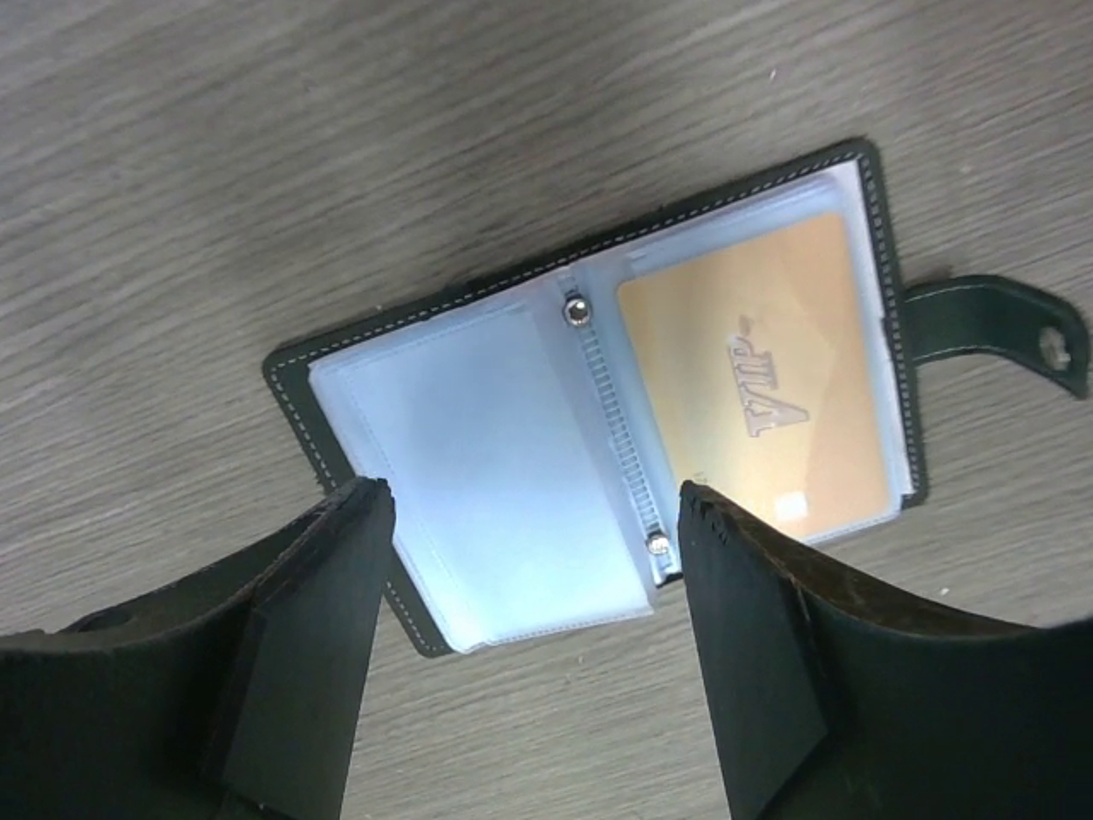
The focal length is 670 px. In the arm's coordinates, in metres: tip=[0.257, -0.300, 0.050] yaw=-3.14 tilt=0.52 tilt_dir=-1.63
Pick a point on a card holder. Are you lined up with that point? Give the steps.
Card holder: pixel (525, 405)
Spot straight below the gripper: (530, 448)
Offset right in the image: about -0.002 m
Offset up in the image: about 0.012 m
Image right, in the arm's axes = (cos(yaw), sin(yaw)) = (cos(-3.14), sin(-3.14)) = (-1.000, -0.002)
Image up, in the arm's axes = (-sin(yaw), cos(yaw)) = (0.002, -1.000)
Move = offset right * image right + offset up * image up = -0.002 * (-1.000, -0.002) + 0.012 * (0.002, -1.000) = (0.002, -0.012) m
Goal = tip + move = (0.257, -0.300) + (0.002, -0.012) = (0.259, -0.312) m
Distance to move = sqrt(0.002^2 + (-0.012)^2) = 0.012 m
Lined up (within 0.02 m)? 0.012 < 0.02, so yes
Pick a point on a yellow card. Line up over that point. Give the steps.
Yellow card: pixel (745, 332)
Spot straight below the gripper: (530, 448)
Offset right in the image: about 0.052 m
Offset up in the image: about 0.031 m
Image right, in the arm's axes = (cos(yaw), sin(yaw)) = (cos(-3.14), sin(-3.14)) = (-1.000, -0.002)
Image up, in the arm's axes = (-sin(yaw), cos(yaw)) = (0.002, -1.000)
Move = offset right * image right + offset up * image up = 0.052 * (-1.000, -0.002) + 0.031 * (0.002, -1.000) = (-0.052, -0.031) m
Goal = tip + move = (0.257, -0.300) + (-0.052, -0.031) = (0.205, -0.331) m
Distance to move = sqrt((-0.052)^2 + (-0.031)^2) = 0.061 m
Lined up before the move (within 0.02 m)? 0.061 >= 0.02, so no
